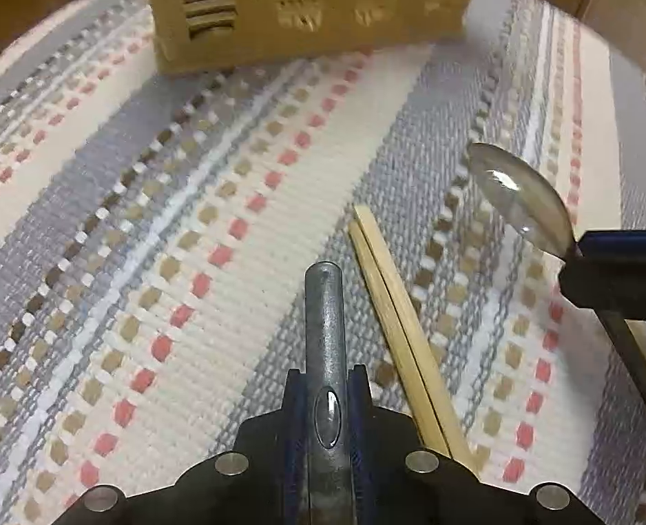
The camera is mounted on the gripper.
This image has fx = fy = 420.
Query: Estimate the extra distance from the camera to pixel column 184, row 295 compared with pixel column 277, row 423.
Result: 48 mm
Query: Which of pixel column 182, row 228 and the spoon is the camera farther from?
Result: Pixel column 182, row 228
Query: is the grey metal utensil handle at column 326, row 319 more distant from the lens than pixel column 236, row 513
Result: Yes
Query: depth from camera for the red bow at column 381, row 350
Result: Red bow not found
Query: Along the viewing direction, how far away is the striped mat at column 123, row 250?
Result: 151 mm
